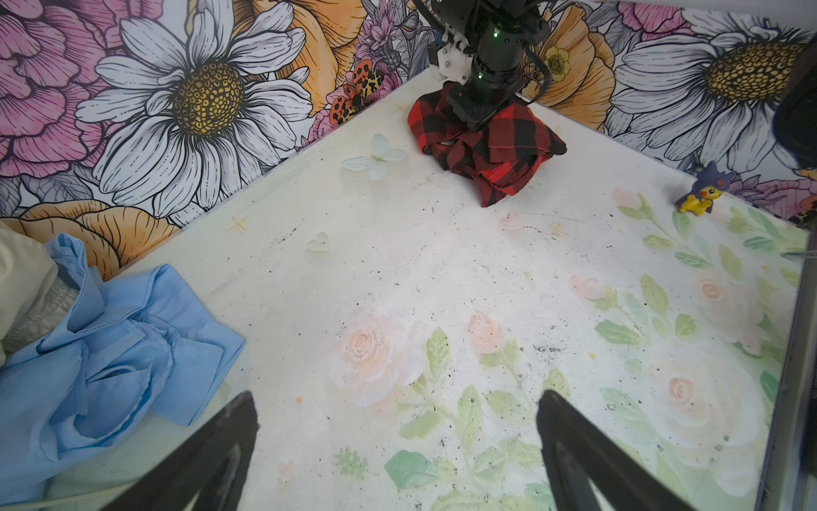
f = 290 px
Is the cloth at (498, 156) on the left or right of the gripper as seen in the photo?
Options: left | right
right
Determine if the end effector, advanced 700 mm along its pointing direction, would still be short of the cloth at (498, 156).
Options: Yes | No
No
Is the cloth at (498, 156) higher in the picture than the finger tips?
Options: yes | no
yes
